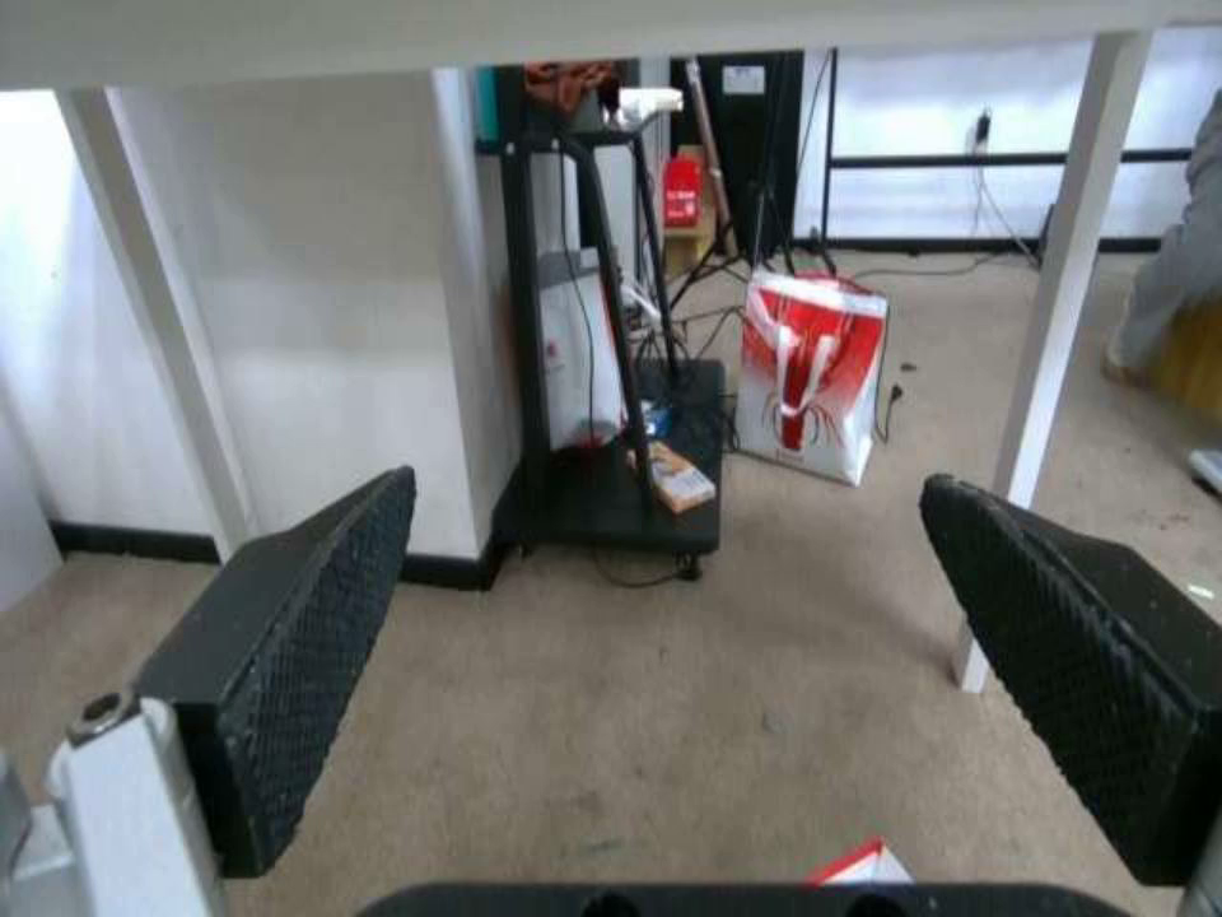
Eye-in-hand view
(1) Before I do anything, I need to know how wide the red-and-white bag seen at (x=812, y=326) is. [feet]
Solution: 0.9 ft
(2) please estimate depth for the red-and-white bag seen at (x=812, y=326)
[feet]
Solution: 4.0 ft
